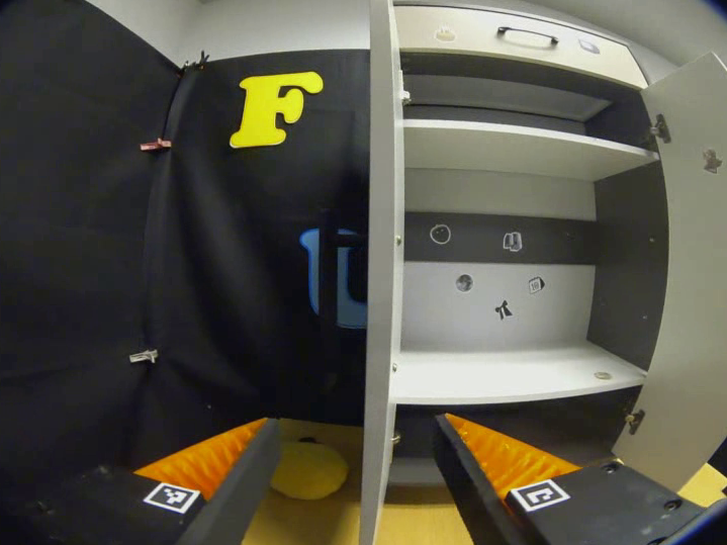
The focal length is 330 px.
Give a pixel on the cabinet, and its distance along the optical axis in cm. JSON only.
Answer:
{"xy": [509, 371], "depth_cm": 52.3}

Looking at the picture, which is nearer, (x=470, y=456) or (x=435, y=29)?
(x=470, y=456)

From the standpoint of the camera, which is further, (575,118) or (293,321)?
(293,321)

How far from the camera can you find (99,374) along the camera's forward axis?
0.606m

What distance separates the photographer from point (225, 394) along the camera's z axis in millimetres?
951

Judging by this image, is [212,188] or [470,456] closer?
[470,456]

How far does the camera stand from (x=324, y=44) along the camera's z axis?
0.887 m

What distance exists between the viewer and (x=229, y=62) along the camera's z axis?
88.7 cm

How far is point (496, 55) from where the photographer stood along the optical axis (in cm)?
38.8

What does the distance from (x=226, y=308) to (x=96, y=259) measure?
0.441m

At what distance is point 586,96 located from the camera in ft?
1.493

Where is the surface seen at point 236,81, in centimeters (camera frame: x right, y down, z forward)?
(-44.5, -76.6, 89.0)

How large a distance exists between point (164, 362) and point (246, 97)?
3.393 ft

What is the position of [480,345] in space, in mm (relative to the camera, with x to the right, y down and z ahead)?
(269, 189, 689)

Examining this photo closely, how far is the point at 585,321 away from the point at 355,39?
125.5cm

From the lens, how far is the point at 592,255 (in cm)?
65.1

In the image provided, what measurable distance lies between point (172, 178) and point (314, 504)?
1.111 m

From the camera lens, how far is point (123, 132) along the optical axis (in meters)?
0.664
